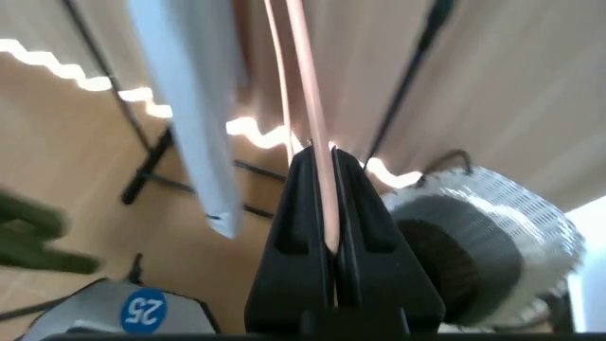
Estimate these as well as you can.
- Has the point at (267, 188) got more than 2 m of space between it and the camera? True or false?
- false
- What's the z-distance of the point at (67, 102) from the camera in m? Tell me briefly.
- 1.183 m, roughly.
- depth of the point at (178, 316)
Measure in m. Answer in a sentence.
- The camera is 0.669 m from the point at (178, 316).
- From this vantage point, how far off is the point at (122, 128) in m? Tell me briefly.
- 1.155 m.
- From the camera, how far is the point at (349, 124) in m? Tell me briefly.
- 1.082 m, roughly.
